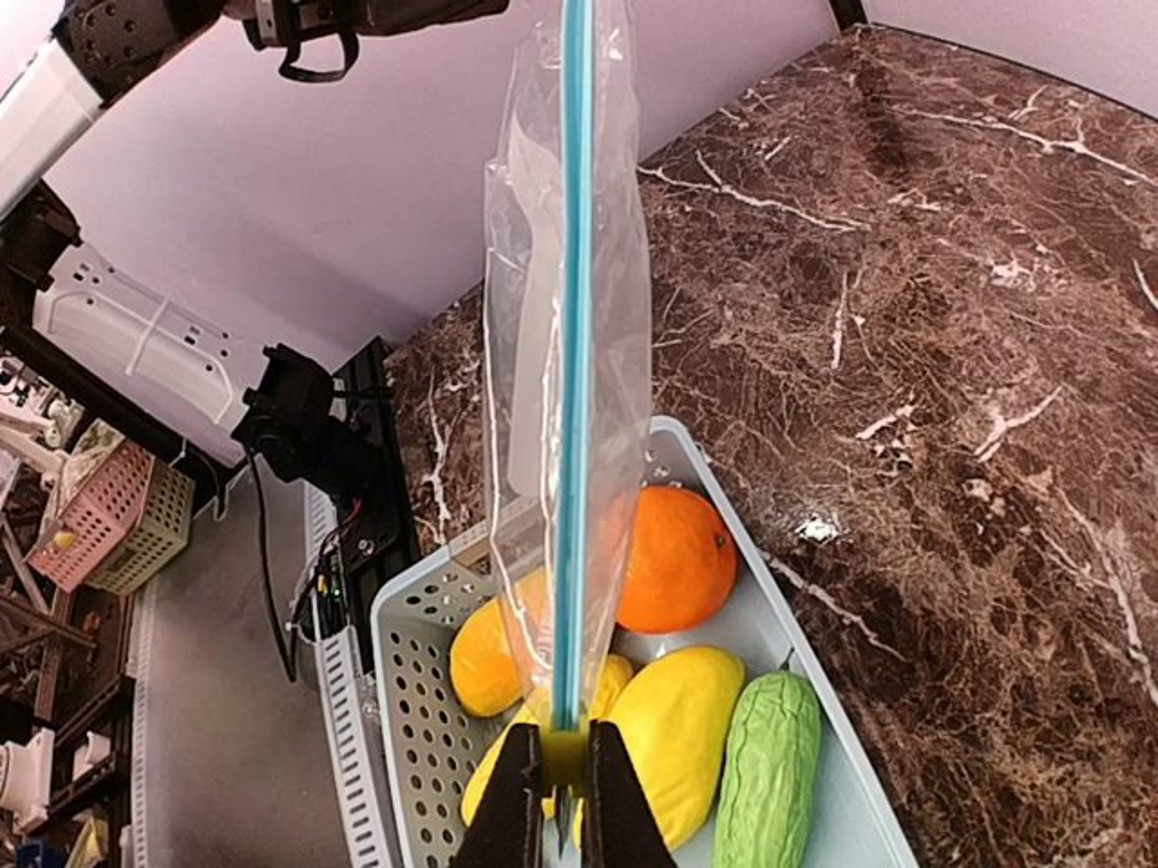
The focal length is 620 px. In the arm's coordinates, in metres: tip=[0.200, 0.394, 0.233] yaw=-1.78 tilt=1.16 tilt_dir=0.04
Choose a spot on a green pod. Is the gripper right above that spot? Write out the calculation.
Green pod: pixel (773, 736)
Where the gripper would land: (564, 750)
Offset right in the picture ≈ -0.002 m
Offset up in the picture ≈ 0.024 m
Picture right, in the arm's axes = (cos(yaw), sin(yaw)) = (cos(-1.78), sin(-1.78)) = (-0.208, -0.978)
Picture up, in the arm's axes = (-sin(yaw), cos(yaw)) = (0.978, -0.208)
Move = offset right · picture right + offset up · picture up = -0.002 · (-0.208, -0.978) + 0.024 · (0.978, -0.208) = (0.024, -0.003) m
Goal = tip + move = (0.200, 0.394) + (0.024, -0.003) = (0.224, 0.391) m
Distance to move = √(0.024² + (-0.003)²) = 0.024 m
Lined up (within 0.02 m)? 0.024 ≥ 0.02, so no
